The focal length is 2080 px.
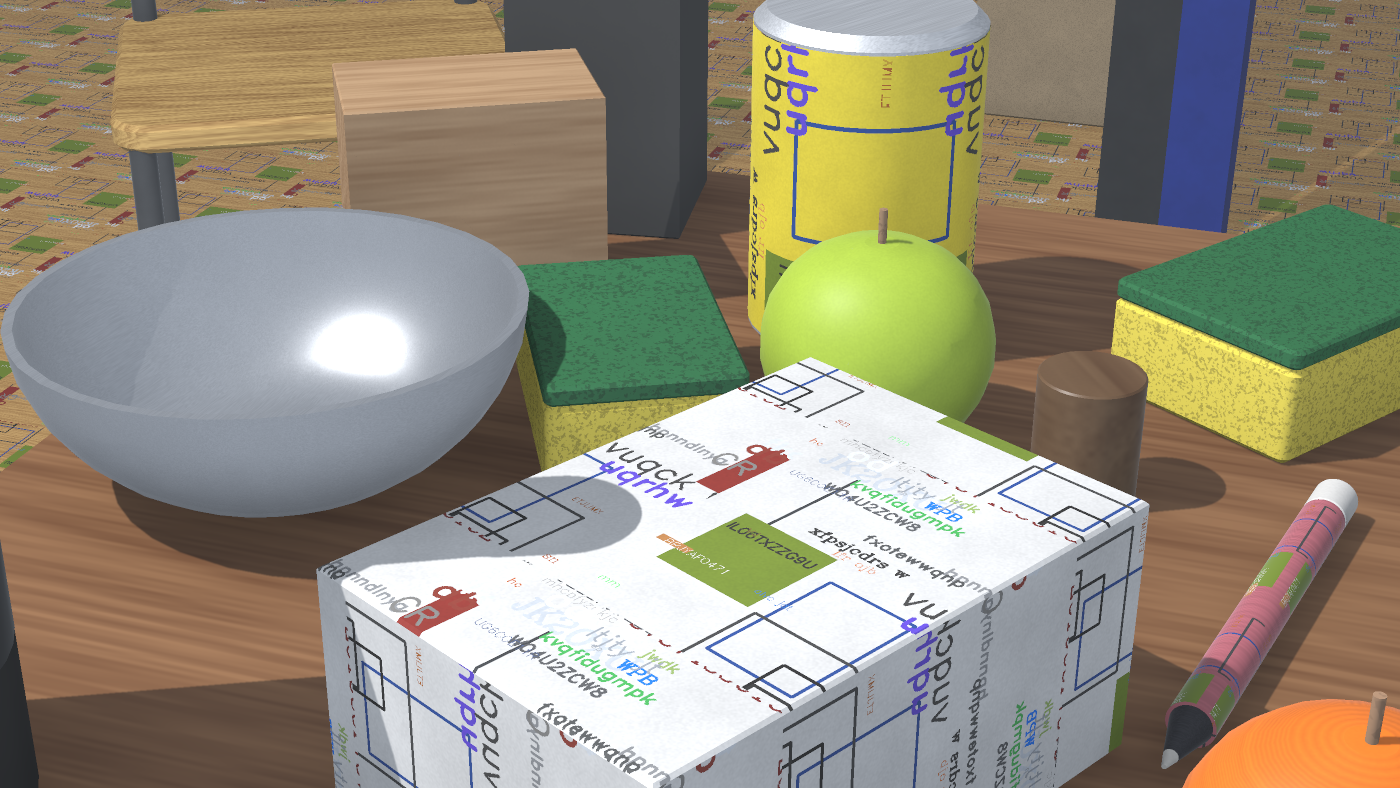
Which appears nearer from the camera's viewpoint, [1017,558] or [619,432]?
[1017,558]

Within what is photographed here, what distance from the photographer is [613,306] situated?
0.62 m

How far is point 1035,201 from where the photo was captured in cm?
321.8

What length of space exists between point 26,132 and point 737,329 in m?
3.03

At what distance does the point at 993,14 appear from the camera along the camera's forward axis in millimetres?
3504

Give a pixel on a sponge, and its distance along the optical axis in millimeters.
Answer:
(1272, 331), 608 millimeters

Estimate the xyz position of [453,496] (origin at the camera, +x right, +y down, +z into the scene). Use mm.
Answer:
(-70, 29, 592)

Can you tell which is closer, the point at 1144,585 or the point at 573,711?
the point at 573,711

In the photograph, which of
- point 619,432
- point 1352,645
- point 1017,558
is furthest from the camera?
point 619,432

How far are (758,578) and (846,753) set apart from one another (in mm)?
43

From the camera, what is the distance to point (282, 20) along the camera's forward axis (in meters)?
2.46

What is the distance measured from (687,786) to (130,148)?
1878 millimetres

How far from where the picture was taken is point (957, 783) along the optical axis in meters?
0.44

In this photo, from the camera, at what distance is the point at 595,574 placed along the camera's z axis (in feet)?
1.41

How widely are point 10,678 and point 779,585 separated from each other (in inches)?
6.61

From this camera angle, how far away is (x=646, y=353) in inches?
23.43

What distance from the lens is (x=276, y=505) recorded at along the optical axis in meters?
0.55

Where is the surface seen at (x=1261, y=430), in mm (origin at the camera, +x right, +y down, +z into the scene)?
(165, 11, 613)
